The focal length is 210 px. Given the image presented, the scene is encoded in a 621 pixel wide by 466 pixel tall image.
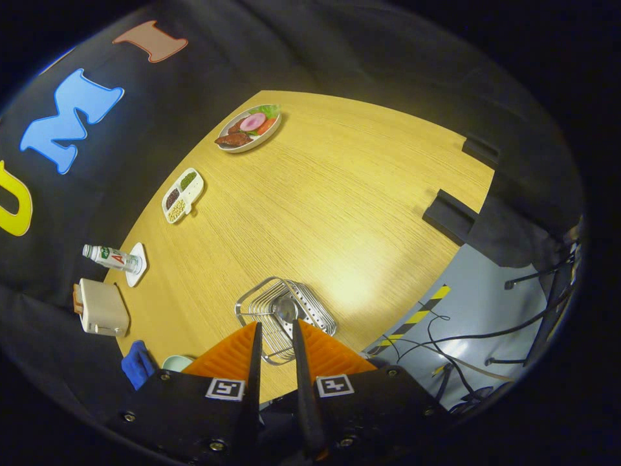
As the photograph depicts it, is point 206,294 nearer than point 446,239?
No

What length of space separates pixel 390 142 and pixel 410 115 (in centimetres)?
12.6

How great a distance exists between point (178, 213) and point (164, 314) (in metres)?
0.30

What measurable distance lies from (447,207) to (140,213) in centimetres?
87.3

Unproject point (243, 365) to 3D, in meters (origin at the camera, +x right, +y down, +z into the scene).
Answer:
(-0.030, 0.076, 0.079)

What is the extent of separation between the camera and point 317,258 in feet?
1.02

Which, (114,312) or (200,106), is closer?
(114,312)

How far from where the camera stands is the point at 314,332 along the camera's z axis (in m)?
0.12

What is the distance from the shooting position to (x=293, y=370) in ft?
0.83

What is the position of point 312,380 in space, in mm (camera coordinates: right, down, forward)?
(5, 76, 71)

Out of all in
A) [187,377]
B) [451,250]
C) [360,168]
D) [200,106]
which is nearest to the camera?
[187,377]

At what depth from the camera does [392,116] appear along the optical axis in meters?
0.36

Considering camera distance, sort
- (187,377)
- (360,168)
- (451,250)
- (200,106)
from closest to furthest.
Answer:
(187,377) → (451,250) → (360,168) → (200,106)

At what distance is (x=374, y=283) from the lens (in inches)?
10.68

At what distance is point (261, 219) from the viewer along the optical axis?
1.227ft

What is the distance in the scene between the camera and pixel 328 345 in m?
0.10

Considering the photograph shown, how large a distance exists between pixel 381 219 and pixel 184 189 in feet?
1.64

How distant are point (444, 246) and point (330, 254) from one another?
6.89 inches

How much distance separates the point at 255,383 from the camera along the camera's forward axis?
0.07m

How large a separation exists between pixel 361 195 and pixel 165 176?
25.86 inches

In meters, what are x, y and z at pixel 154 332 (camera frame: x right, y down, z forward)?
(-0.384, 0.296, 0.356)

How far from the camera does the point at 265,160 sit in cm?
42.9
